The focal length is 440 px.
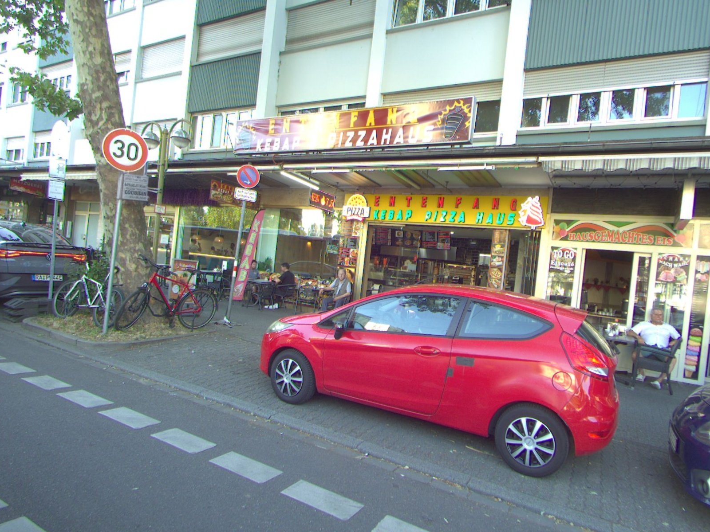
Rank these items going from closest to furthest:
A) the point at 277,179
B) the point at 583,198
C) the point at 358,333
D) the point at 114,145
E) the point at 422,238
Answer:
the point at 358,333, the point at 114,145, the point at 583,198, the point at 277,179, the point at 422,238

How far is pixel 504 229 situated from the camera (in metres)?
9.43

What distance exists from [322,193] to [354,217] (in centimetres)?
127

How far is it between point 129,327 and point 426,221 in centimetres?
646

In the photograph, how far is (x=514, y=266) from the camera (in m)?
14.9

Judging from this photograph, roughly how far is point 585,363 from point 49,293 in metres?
8.47

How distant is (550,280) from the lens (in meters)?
8.89

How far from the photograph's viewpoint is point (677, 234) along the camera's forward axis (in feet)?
25.5

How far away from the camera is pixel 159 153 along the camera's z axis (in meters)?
12.6

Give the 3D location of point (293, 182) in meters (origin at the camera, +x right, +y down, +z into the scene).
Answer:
(-1.64, -2.15, 11.91)

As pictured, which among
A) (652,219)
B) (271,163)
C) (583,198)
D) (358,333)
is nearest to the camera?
(358,333)

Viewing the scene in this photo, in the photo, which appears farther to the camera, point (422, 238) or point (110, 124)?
point (422, 238)

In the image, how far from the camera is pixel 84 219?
18.5 m

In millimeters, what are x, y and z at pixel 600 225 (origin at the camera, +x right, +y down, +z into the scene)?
(4808, -759, 8455)

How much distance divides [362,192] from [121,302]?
6288 mm

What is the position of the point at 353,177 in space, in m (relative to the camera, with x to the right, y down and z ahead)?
(-0.04, -2.06, 10.77)

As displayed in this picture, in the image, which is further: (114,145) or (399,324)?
(114,145)

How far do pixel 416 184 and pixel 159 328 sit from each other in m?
6.10

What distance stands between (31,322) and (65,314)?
53 centimetres

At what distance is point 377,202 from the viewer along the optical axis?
10986 mm

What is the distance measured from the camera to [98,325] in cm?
676

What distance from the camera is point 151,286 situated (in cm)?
718

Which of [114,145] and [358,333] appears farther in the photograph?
[114,145]
